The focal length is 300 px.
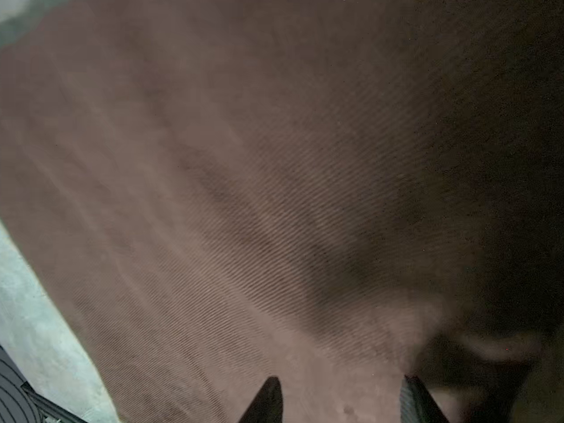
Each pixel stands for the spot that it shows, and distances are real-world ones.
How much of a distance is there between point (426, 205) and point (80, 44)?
11.5 cm

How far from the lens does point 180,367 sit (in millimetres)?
185

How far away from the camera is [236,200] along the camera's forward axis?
100mm

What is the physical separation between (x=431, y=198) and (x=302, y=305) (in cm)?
5.8

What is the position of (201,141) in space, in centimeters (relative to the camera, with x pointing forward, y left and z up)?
(9.6, 2.3, 1.9)

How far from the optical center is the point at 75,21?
10.7cm

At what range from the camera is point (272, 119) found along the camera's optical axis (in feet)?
0.271

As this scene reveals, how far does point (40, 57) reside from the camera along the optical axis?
12.6 cm

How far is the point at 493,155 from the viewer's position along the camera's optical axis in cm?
6.1

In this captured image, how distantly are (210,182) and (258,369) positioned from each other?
88 mm

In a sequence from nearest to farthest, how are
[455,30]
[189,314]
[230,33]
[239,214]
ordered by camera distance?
[455,30], [230,33], [239,214], [189,314]

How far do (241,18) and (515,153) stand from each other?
0.231 ft

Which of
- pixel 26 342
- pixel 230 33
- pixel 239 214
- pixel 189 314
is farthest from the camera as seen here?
pixel 26 342

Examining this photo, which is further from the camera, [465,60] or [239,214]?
[239,214]

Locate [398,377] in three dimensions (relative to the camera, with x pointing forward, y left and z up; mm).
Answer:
(97, -41, -55)

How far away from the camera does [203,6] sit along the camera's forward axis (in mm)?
80

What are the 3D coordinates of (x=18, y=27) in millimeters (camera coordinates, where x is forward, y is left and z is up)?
(158, 111, 74)

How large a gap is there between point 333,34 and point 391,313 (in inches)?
2.95

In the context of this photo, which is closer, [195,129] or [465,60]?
[465,60]

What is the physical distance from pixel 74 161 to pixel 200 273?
0.066 metres

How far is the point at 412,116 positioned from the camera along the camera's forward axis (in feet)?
0.219

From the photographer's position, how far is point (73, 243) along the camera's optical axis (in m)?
0.182

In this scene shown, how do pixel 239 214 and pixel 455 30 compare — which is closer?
pixel 455 30
